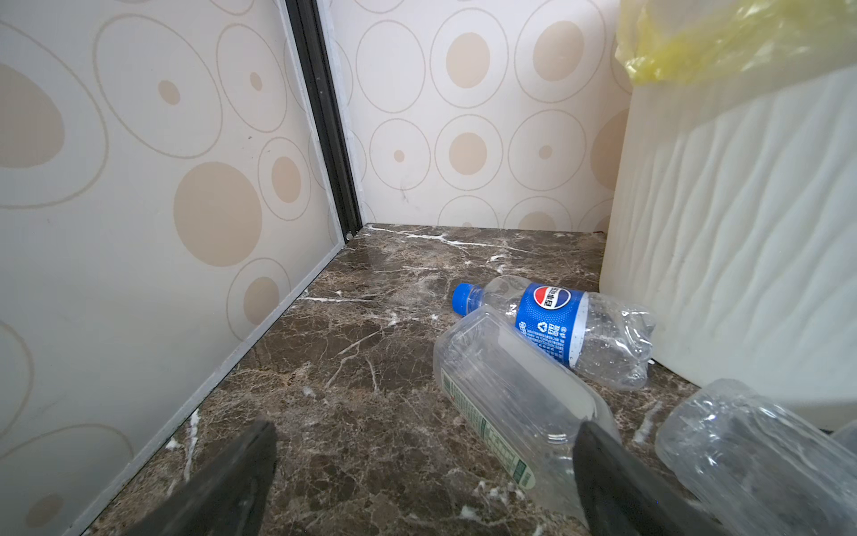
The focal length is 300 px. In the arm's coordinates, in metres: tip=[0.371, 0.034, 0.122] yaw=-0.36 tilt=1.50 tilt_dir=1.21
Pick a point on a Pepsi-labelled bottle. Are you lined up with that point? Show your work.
Pepsi-labelled bottle: pixel (593, 332)
Where the gripper would land if it went straight down: below the picture
Error right in the picture ≈ 0.117 m
Error up in the picture ≈ 0.102 m
Picture right, in the arm's axes = (cos(yaw), sin(yaw)) = (cos(-0.36), sin(-0.36)) = (0.936, -0.352)
Picture up, in the arm's axes = (-sin(yaw), cos(yaw)) = (0.352, 0.936)
Move = error right × picture right + error up × picture up = 0.117 × (0.936, -0.352) + 0.102 × (0.352, 0.936) = (0.145, 0.054) m
New position = tip + move = (0.371, 0.034) + (0.145, 0.054) = (0.516, 0.088) m
Distance to move = √(0.145² + 0.054²) = 0.155 m
Lined up (within 0.02 m)? 0.155 ≥ 0.02, so no
